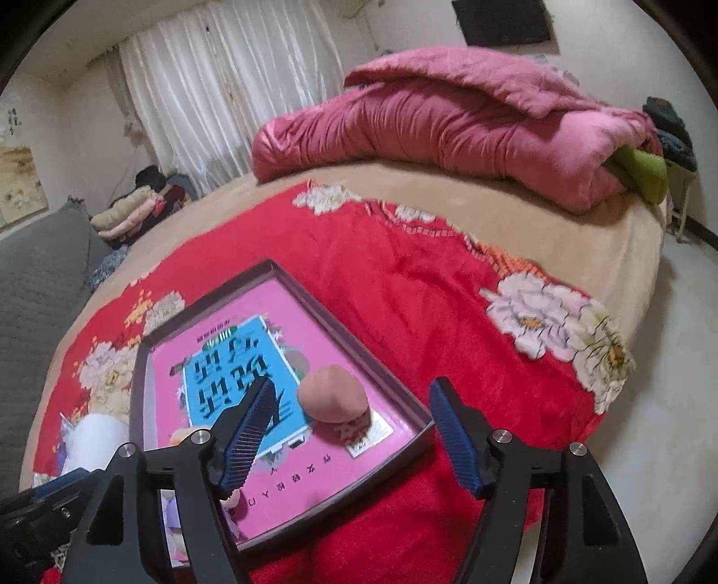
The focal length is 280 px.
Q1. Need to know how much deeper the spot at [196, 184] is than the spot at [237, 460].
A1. 2160mm

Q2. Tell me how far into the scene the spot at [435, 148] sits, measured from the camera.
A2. 515mm

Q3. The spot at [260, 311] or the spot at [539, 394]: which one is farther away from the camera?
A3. The spot at [260, 311]

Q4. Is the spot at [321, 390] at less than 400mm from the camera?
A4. Yes

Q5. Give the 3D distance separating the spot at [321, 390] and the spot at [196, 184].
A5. 2876mm

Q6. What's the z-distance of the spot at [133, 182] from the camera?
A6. 1852mm

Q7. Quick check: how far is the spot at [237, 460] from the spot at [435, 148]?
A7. 631mm

